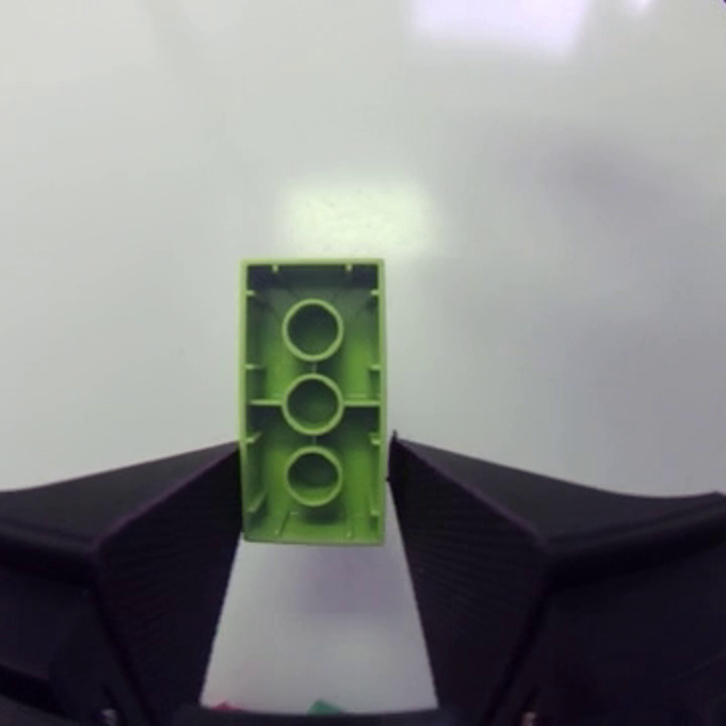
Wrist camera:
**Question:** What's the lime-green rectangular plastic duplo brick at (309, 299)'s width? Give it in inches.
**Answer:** Approx. 1.2 inches.

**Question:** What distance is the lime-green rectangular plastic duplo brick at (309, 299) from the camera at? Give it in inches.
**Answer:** Approx. 3.7 inches.

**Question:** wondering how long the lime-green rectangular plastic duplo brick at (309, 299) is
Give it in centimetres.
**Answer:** Approx. 6.2 centimetres.

